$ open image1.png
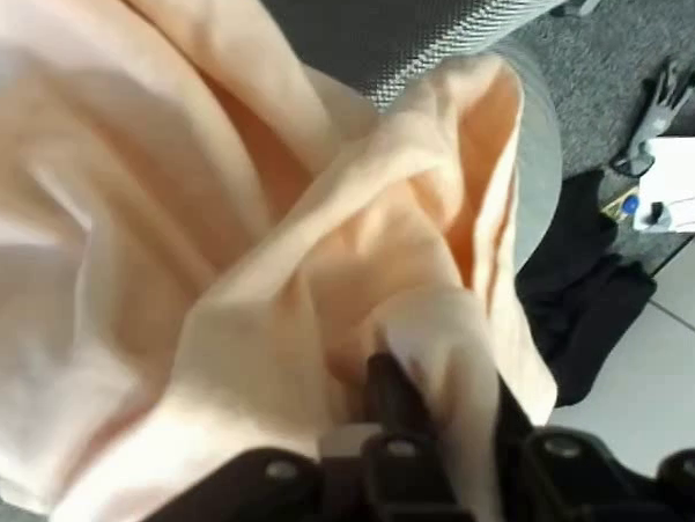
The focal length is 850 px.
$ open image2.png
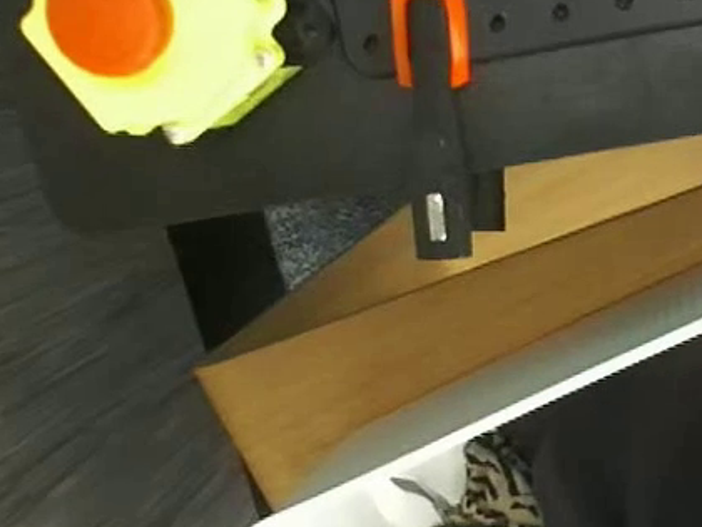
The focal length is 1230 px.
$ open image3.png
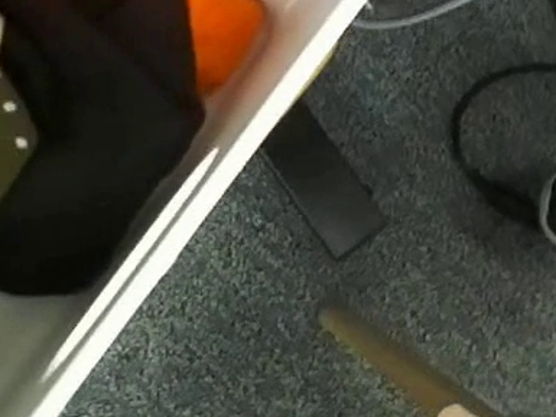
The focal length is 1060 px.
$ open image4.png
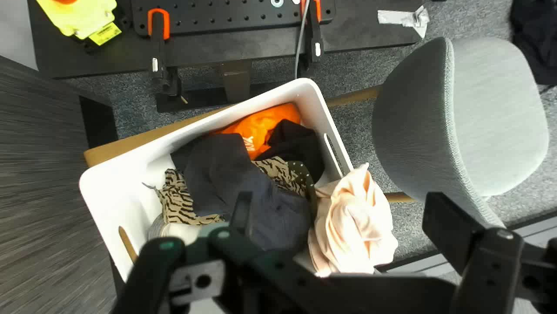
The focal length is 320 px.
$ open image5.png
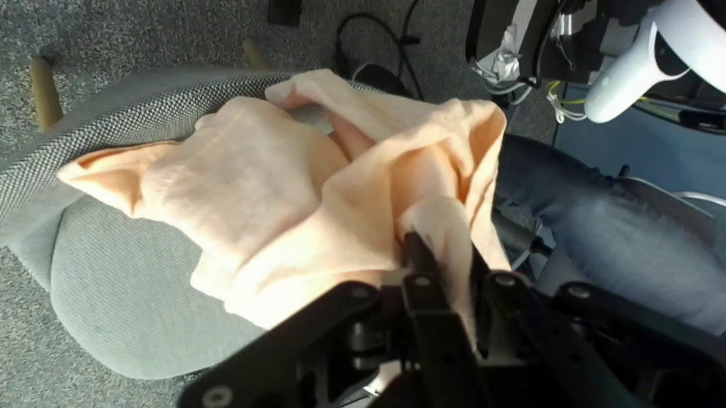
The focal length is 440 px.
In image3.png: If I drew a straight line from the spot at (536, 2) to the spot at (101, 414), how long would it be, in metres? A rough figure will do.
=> Roughly 0.7 metres.
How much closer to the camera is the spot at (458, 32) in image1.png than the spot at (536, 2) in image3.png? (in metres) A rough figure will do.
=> 0.9 metres.
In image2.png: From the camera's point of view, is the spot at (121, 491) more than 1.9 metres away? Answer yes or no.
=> No.
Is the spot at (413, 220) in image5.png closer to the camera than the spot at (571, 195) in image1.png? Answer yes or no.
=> Yes.
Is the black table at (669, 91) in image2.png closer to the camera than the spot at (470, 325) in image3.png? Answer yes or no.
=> Yes.
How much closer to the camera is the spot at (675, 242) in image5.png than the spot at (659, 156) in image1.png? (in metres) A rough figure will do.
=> 1.0 metres.
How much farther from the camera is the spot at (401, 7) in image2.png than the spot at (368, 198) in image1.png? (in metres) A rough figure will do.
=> 0.3 metres.
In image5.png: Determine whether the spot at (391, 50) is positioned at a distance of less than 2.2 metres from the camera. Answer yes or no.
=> Yes.
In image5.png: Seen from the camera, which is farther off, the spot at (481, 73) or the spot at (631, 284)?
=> The spot at (631, 284).
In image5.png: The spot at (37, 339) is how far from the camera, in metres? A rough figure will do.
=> Roughly 1.0 metres.
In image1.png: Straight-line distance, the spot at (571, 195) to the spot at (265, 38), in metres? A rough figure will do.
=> Roughly 1.5 metres.
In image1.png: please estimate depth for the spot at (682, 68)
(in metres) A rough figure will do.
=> Roughly 1.6 metres.
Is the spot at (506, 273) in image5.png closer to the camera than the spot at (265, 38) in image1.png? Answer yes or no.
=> Yes.
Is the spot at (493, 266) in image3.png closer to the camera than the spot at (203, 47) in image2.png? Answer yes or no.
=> No.
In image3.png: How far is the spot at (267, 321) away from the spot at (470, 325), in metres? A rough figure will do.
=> Roughly 0.2 metres.
